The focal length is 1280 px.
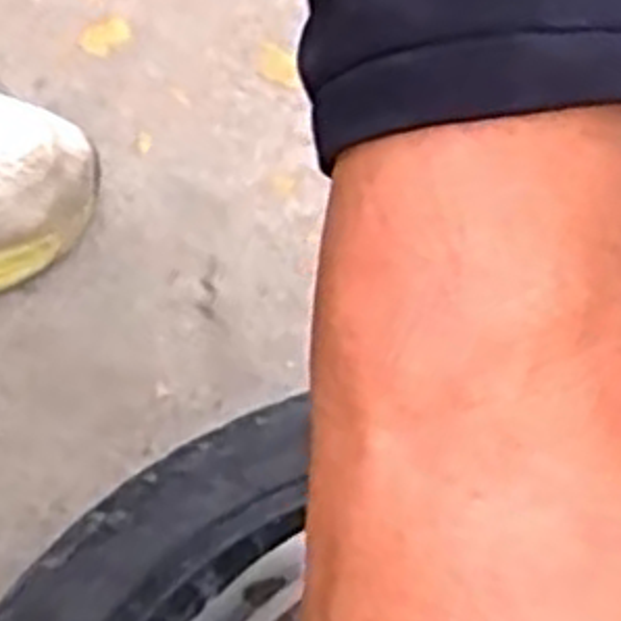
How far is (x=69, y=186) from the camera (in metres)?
0.569

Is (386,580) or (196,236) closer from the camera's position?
(386,580)

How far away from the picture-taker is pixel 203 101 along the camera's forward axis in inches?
25.48

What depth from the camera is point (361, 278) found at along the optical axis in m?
0.176

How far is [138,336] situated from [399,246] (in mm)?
415

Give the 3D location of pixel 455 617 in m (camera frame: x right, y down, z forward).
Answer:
(0.020, 0.042, 0.175)

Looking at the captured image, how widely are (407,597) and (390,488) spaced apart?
0.049ft

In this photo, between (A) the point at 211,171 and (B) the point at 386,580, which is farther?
(A) the point at 211,171

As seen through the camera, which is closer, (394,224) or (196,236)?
(394,224)

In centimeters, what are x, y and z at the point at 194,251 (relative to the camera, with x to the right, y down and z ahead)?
(-5.4, -2.8, 59.9)

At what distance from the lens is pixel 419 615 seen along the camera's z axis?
17.6 cm

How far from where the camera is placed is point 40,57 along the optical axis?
66.5 cm

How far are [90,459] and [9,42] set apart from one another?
0.247 meters

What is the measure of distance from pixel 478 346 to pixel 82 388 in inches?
16.21

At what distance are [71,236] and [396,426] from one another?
0.430 meters

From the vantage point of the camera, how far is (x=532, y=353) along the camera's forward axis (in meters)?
0.172

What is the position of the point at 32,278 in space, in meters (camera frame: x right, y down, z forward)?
(-0.126, -0.015, 0.584)

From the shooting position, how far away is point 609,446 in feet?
0.585

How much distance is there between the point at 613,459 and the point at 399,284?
40 mm

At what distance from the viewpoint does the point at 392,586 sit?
0.584 ft

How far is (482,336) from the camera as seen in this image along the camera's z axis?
0.559 feet
